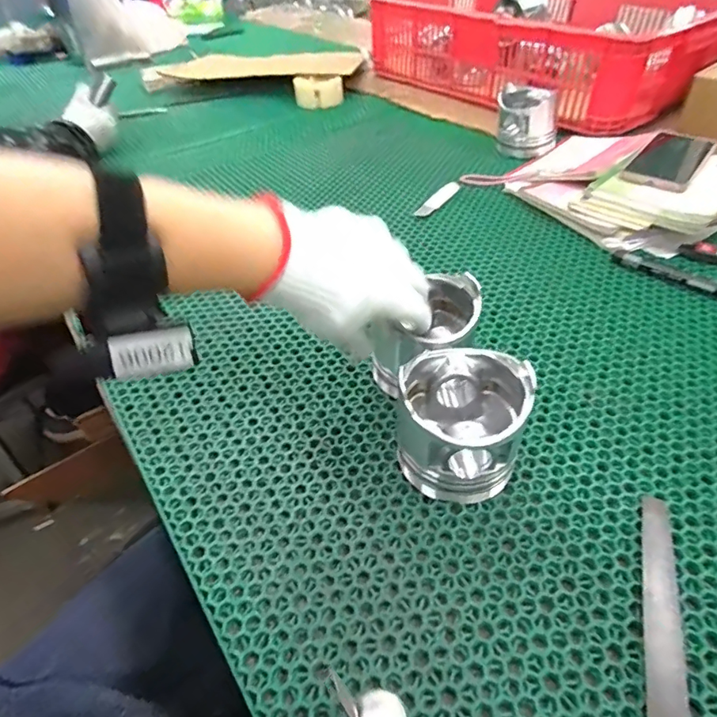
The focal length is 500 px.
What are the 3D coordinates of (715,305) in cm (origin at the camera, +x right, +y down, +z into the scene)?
(36.7, -5.5, 51.2)

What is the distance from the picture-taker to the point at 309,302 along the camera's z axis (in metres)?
0.302

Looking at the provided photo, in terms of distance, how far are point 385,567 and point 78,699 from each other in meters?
0.290

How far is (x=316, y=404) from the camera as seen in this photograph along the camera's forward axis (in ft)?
1.451

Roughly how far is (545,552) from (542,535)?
0.012m

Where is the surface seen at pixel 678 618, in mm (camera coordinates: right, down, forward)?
(190, 155, 296)

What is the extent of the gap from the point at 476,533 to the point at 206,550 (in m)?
0.192

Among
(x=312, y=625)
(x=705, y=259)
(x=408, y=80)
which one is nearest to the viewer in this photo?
(x=312, y=625)

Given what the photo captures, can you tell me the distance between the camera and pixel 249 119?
3.243 feet

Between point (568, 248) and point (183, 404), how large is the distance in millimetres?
469

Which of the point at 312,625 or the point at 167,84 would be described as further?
the point at 167,84

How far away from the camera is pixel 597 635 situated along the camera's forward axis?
0.300 meters

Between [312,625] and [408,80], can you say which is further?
[408,80]

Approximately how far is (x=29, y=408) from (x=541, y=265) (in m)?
1.265

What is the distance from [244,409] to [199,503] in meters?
0.095

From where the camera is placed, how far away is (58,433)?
1.237m

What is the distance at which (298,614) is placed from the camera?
31.9 cm

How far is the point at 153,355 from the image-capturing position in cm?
26.7

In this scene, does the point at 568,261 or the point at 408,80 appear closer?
the point at 568,261

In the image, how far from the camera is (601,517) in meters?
0.353

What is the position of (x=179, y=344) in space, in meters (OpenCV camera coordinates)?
(-0.098, -0.008, 0.271)

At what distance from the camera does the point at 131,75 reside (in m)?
1.168

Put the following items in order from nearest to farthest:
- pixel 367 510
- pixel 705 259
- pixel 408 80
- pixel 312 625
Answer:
1. pixel 312 625
2. pixel 367 510
3. pixel 705 259
4. pixel 408 80
